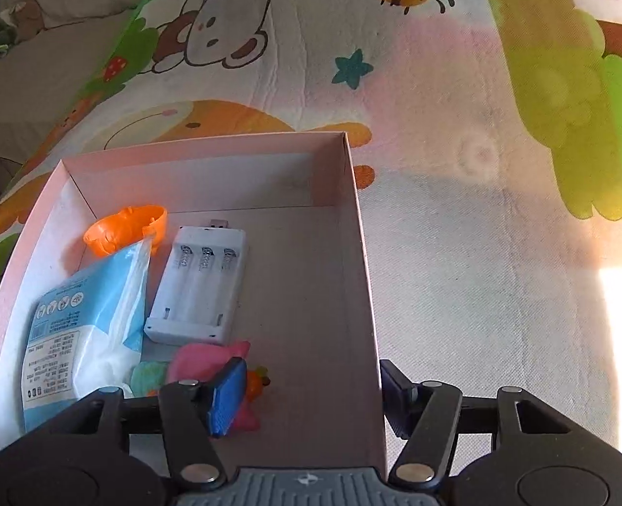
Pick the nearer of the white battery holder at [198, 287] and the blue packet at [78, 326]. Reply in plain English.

Between the white battery holder at [198, 287] and the blue packet at [78, 326], the one that comes first in depth is the blue packet.

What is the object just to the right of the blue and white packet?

It is a white battery charger with empty slots.

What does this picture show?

A black gripper is at the edge of an open pink box holding a few small items, which sits on a mat printed with colorful cartoon pictures.

